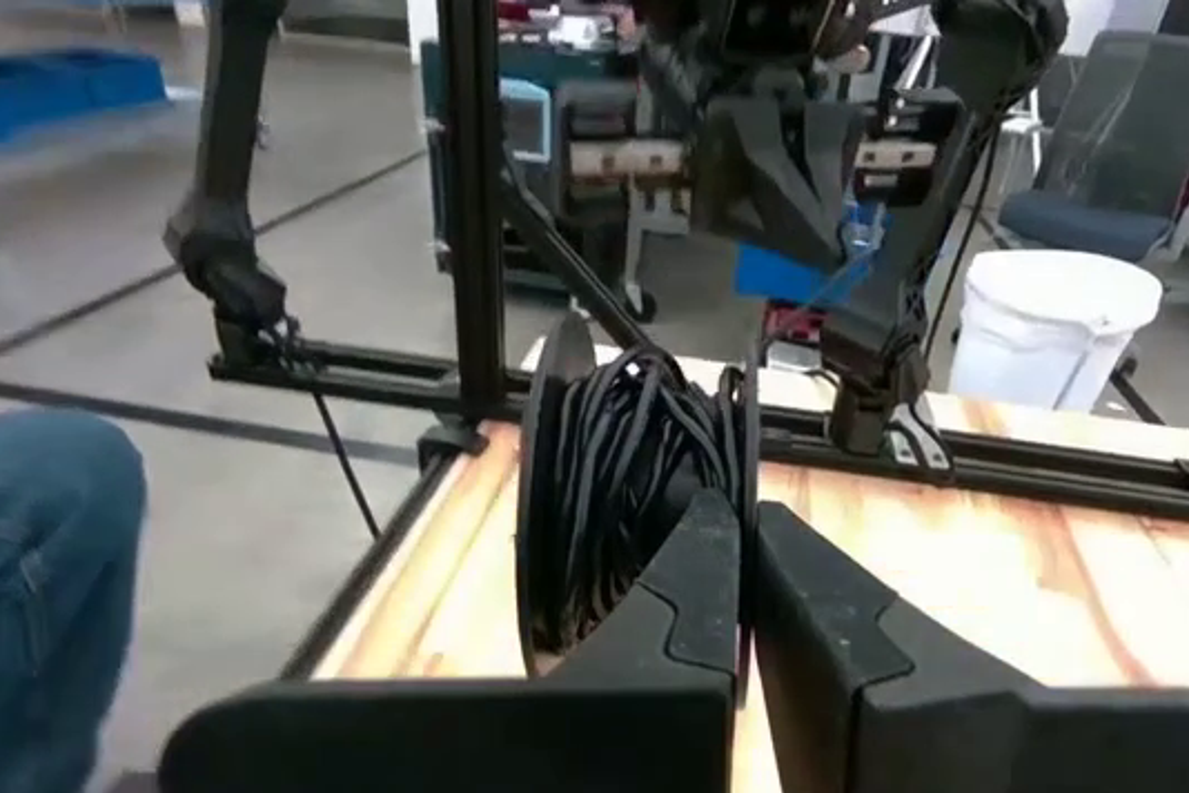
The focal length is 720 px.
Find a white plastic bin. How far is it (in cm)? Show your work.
Position in the image: (1060, 304)
Opposite edges: (963, 315), (1131, 339)
Size in the image = sqrt((1131 - 963)^2 + (339 - 315)^2) = 170 px
True size ≈ 38.2 cm
Distance from the camera = focal length * true size / size in the image = 720 * 38.2 / 170 = 161.8 cm
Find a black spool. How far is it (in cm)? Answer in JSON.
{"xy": [580, 564], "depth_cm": 11.6}
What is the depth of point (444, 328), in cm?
244.8
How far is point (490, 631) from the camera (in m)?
0.48
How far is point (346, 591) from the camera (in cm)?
49.9
